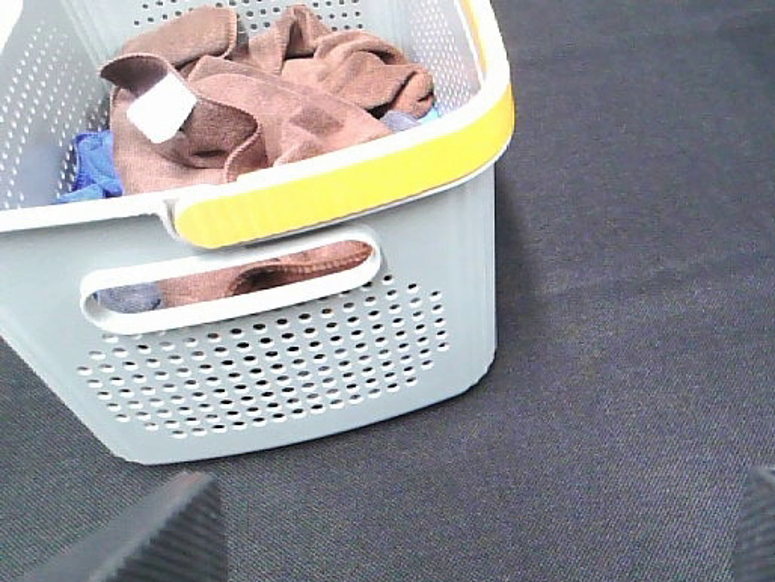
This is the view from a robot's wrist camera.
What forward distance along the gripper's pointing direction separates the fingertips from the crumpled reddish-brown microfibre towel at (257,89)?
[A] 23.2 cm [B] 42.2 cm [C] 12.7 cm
B

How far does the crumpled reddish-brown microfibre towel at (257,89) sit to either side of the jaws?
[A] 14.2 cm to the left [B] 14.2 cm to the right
A

